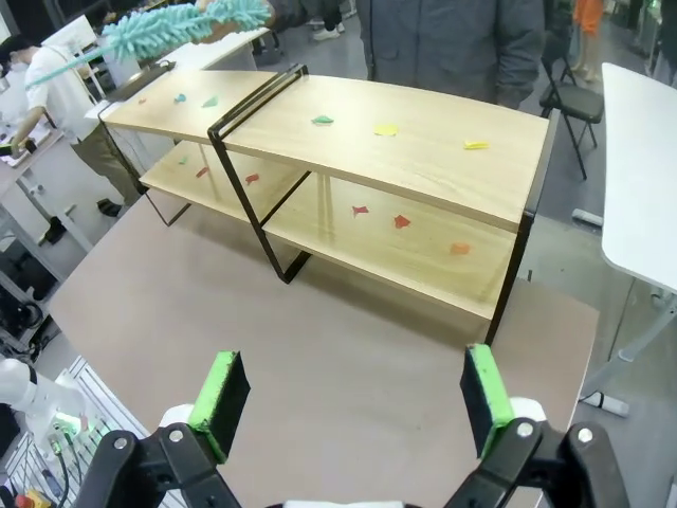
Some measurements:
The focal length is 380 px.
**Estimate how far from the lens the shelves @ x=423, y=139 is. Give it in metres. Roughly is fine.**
0.42 metres

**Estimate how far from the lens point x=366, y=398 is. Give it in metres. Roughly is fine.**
0.59 metres

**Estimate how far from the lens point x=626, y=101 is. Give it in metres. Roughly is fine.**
0.99 metres

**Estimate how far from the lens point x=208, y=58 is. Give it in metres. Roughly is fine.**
1.76 metres

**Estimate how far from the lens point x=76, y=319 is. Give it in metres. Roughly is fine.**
0.80 metres

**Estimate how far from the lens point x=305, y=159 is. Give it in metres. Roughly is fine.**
0.43 metres

